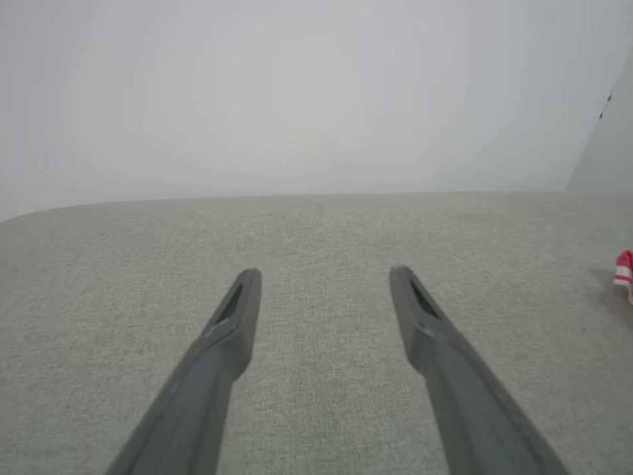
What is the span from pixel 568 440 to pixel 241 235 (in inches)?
11.65

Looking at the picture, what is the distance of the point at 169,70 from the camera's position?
19.34 inches

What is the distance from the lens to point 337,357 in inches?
8.42

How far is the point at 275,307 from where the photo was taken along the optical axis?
25.0 cm

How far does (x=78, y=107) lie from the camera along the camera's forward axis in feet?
1.646

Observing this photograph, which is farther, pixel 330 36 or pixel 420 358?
pixel 330 36

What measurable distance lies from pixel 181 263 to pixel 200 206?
12.2 cm

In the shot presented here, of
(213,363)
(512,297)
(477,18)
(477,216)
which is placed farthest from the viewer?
(477,18)

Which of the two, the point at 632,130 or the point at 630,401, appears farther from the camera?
the point at 632,130

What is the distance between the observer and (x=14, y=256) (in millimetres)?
320

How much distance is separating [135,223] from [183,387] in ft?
1.143

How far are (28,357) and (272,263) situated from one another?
7.07 inches

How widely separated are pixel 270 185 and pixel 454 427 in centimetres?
58.2

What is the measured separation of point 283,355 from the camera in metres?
0.216

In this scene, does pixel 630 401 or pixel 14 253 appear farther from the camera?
pixel 14 253

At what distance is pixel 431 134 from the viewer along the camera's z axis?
0.611m

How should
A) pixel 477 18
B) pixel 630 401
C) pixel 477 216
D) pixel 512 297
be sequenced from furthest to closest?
pixel 477 18, pixel 477 216, pixel 512 297, pixel 630 401

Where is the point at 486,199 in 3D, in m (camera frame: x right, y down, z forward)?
(0.220, -0.050, 0.415)

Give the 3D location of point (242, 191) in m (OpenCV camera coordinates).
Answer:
(-0.140, -0.087, 0.615)

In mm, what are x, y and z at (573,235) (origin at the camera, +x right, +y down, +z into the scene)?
(281, -2, 343)

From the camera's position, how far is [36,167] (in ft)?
1.778

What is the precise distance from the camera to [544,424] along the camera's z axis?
18.1 centimetres
